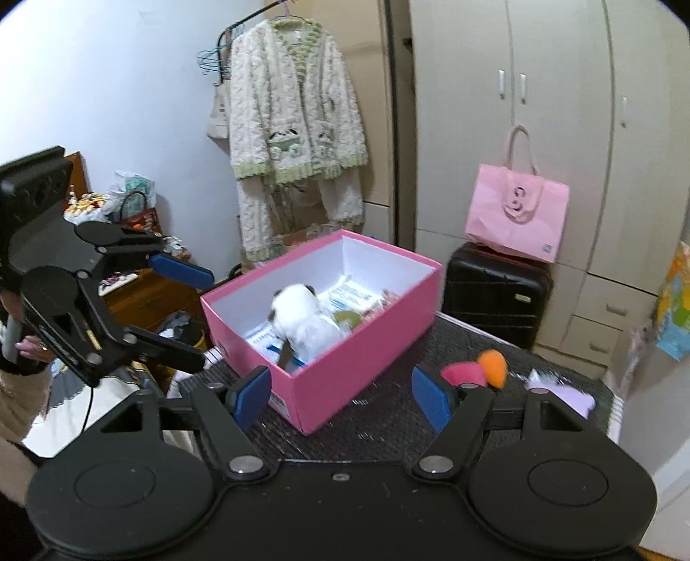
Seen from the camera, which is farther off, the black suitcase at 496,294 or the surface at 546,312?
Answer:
the surface at 546,312
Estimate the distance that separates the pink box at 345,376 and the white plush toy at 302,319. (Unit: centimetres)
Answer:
11.0cm
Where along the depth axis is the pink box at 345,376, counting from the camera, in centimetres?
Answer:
36.3cm
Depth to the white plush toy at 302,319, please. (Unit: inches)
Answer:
17.1in
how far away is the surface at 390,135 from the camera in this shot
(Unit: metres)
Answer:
1.217m
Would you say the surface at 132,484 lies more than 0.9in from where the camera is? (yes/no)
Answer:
yes
